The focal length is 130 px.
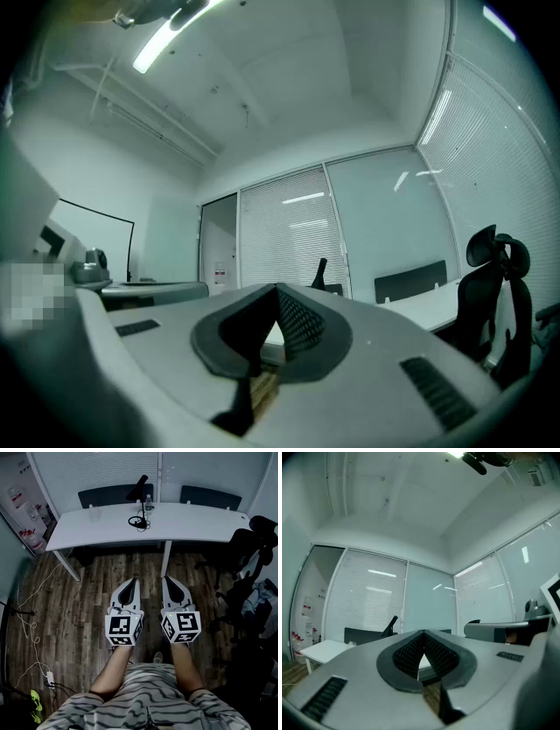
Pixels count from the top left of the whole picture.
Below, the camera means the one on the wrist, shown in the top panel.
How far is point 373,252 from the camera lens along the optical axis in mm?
1106

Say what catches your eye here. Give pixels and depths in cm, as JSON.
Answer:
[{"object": "lamp", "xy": [321, 272], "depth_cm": 83.9}]

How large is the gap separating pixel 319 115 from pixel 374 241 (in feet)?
6.462

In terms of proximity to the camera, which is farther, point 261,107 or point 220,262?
point 220,262

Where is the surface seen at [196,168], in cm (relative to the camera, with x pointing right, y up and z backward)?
(-177.6, 111.2, -242.6)

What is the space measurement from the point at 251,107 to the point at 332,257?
8.062 feet

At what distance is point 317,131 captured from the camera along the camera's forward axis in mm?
1641

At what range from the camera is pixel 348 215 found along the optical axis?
4.207 feet

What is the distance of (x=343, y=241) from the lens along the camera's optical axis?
1241 millimetres

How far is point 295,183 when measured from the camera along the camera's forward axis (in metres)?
1.620

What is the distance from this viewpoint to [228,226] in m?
2.384

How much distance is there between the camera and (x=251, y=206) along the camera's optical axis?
70.37 inches

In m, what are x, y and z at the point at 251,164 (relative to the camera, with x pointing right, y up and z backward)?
(-0.451, 0.911, -1.965)

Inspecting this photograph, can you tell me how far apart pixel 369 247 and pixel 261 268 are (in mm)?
1202

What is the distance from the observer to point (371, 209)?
1198 millimetres

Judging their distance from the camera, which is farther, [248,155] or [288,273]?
[248,155]

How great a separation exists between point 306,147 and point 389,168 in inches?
41.97

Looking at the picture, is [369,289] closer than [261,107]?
Yes
